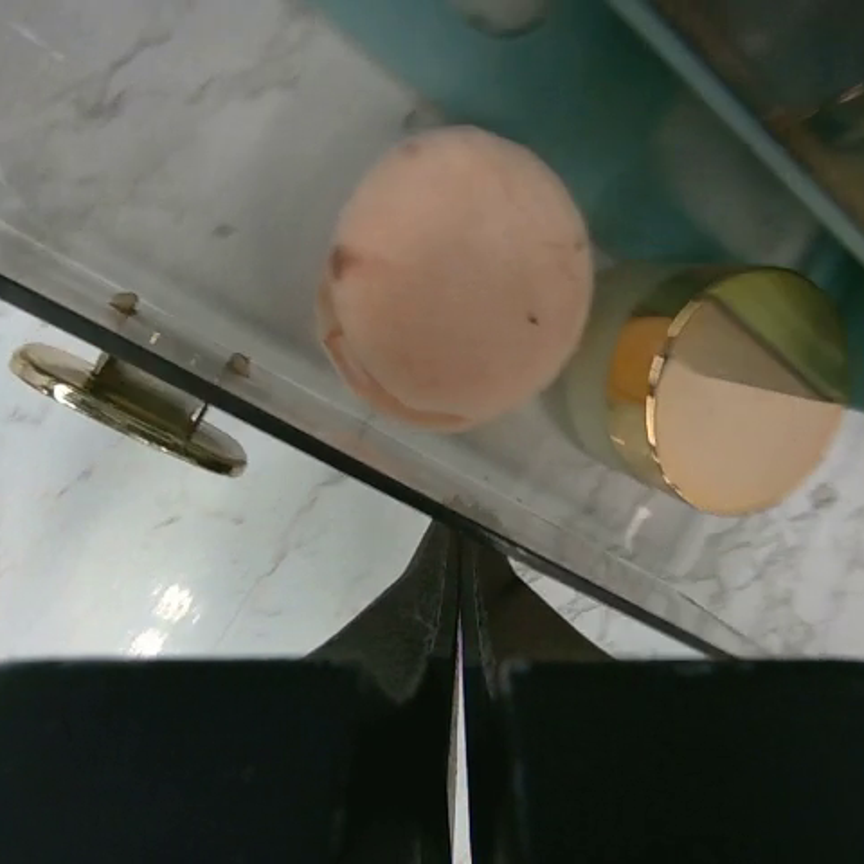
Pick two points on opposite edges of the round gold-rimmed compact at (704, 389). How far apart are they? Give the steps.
True size: about 4.9 cm
Opposite edges: (668, 490), (750, 267)
Apparent size = sqrt((750 - 668)^2 + (490 - 267)^2) = 238 px
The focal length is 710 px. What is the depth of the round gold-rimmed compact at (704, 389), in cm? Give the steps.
Depth = focal length * true size / apparent size = 710 * 4.9 / 238 = 14.6 cm
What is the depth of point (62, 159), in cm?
14.3
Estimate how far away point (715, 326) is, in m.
0.143
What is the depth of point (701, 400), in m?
0.146
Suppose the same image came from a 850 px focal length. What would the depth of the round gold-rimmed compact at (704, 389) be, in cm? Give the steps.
Depth = focal length * true size / apparent size = 850 * 4.9 / 238 = 17.5 cm
